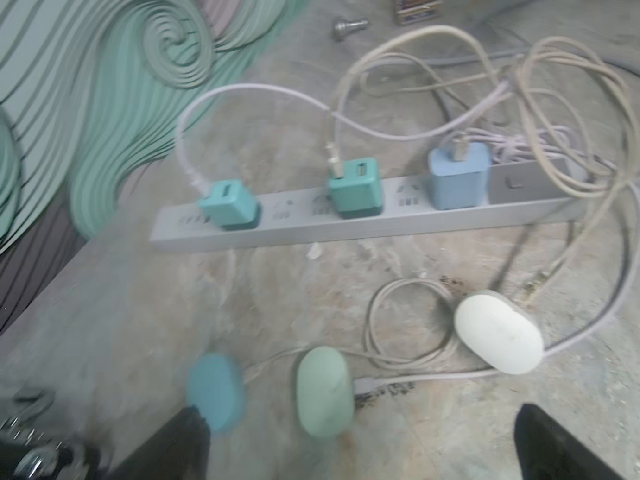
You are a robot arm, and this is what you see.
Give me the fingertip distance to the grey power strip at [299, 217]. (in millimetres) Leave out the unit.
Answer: 230
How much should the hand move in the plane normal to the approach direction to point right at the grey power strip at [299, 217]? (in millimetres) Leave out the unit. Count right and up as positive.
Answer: (-57, -33)
